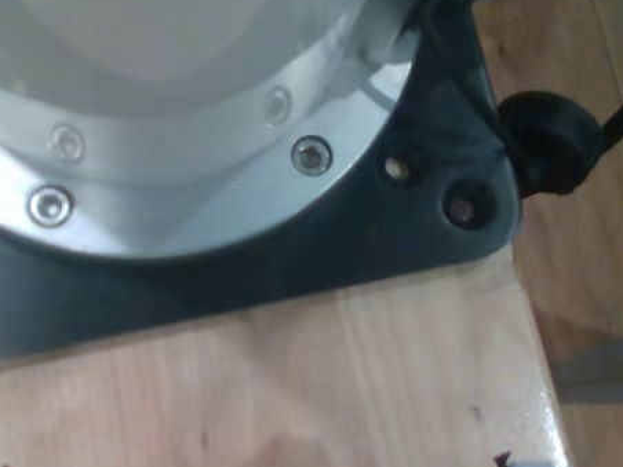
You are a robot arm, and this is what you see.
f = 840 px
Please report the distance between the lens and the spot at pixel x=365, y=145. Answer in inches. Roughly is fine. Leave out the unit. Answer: 7
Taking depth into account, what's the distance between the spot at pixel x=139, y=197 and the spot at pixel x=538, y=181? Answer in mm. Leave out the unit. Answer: 91
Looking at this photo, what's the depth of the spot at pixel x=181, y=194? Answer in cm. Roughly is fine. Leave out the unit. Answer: 17
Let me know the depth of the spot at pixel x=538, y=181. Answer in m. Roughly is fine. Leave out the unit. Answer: 0.20
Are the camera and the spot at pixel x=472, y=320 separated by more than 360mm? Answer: no
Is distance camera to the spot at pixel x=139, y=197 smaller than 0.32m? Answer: yes
